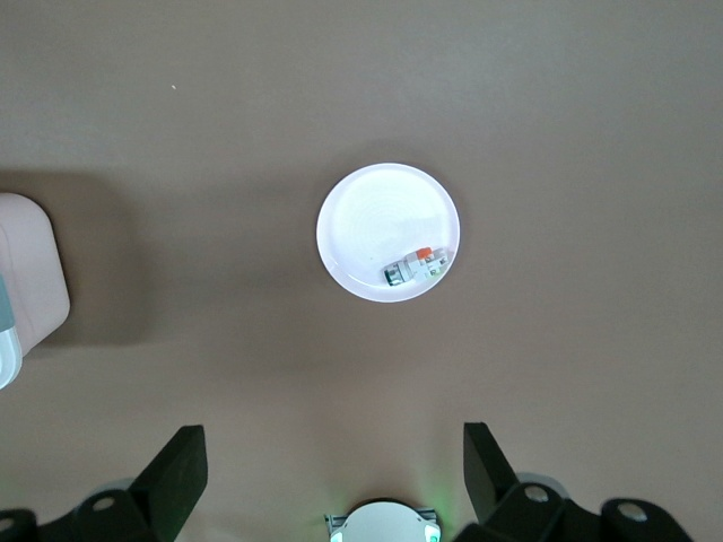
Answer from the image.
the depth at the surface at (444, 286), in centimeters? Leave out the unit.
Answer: 60.4
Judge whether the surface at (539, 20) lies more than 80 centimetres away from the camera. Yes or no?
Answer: No
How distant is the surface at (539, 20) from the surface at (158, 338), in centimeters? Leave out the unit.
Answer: 65.2
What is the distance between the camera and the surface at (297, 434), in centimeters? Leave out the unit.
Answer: 69.1
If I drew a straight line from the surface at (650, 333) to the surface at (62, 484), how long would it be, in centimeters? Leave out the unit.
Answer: 97.2
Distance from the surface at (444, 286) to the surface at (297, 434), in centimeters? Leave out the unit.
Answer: 33.3
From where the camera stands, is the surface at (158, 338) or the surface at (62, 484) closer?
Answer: surface at (158, 338)
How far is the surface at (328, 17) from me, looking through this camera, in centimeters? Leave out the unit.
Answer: 50.1
